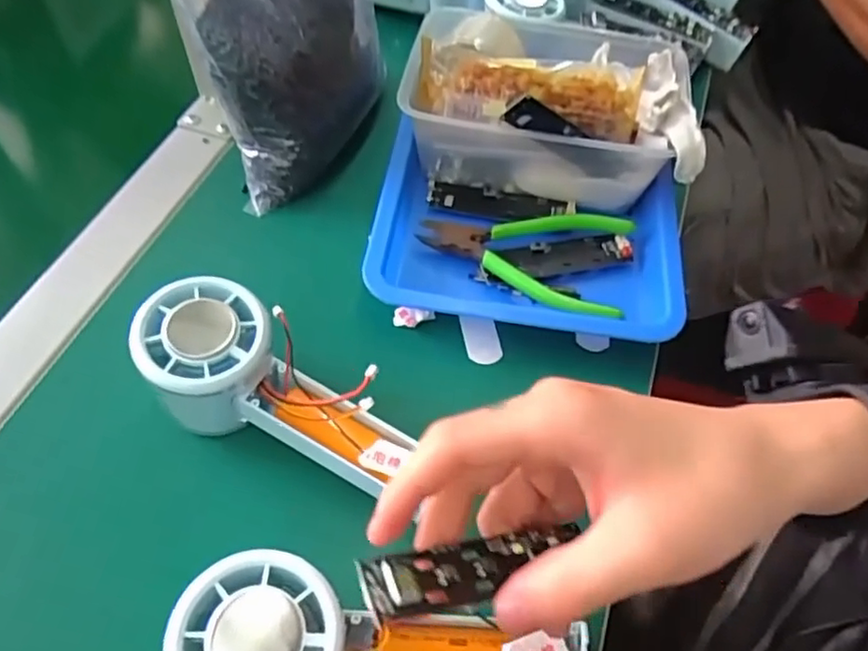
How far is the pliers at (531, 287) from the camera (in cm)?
37.1
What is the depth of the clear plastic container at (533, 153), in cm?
40.1
